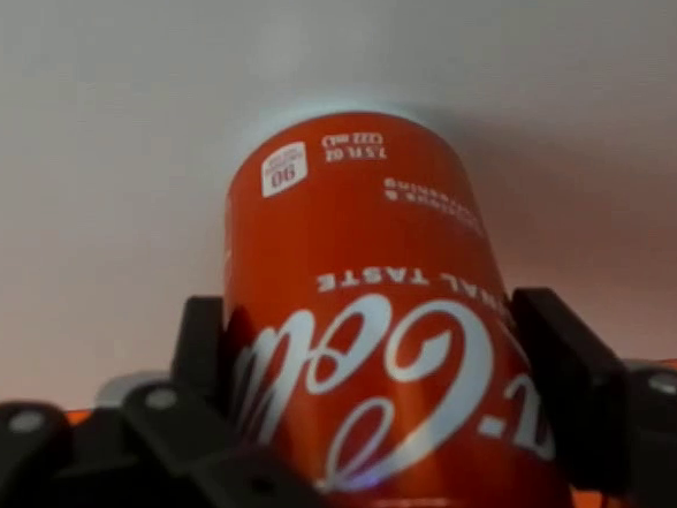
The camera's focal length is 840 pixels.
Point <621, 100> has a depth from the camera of 191 millimetres.
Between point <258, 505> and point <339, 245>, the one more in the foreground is point <258, 505>.
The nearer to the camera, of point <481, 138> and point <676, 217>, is point <481, 138>.
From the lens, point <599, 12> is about 170 millimetres away.
